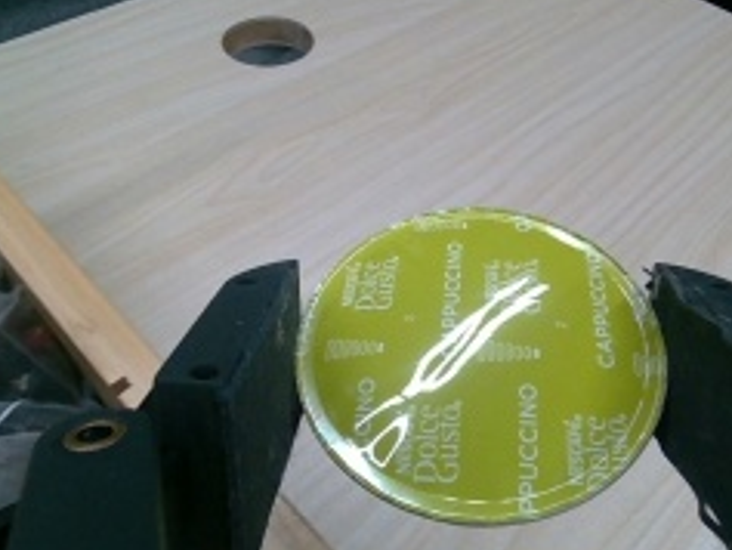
[request] Verify: width of the yellow-green Dolce Gusto cappuccino capsule > 8 cm? (Y/N)
[reply] N
[request] How far back from the lens is the yellow-green Dolce Gusto cappuccino capsule? Answer in a sentence.
[reply] From the viewpoint of this photo, the yellow-green Dolce Gusto cappuccino capsule is 8.2 cm away.
